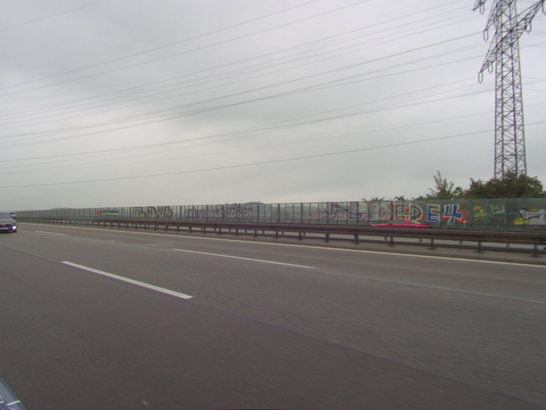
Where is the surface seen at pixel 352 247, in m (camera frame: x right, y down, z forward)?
(2.80, 1.47, 12.29)

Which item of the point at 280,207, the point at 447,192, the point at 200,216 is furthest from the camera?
the point at 200,216

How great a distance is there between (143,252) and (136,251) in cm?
37

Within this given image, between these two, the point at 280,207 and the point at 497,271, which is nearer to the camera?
the point at 497,271

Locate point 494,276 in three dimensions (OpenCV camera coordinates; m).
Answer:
(4.54, 1.42, 7.24)

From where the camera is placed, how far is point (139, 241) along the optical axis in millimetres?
15509

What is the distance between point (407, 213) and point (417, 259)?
930 inches

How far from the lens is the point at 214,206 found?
49353 millimetres

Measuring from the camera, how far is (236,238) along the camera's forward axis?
16.2m

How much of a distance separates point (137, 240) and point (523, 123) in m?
51.1

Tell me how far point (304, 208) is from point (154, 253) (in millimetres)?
28946

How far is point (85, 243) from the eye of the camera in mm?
14765

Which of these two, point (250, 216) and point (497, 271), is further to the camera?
point (250, 216)

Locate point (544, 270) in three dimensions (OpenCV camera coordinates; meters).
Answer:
(6.08, 1.42, 7.99)

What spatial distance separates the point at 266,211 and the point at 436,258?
33.3m

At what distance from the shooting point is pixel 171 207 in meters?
56.3

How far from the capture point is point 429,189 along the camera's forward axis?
120 feet

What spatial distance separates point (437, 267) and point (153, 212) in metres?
58.0

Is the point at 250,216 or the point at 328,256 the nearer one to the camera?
the point at 328,256

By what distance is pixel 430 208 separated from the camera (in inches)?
1202

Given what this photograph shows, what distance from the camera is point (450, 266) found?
27.9ft

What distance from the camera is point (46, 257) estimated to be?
34.3 ft

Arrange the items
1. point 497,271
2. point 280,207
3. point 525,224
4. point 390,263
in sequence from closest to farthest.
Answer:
point 497,271, point 390,263, point 525,224, point 280,207
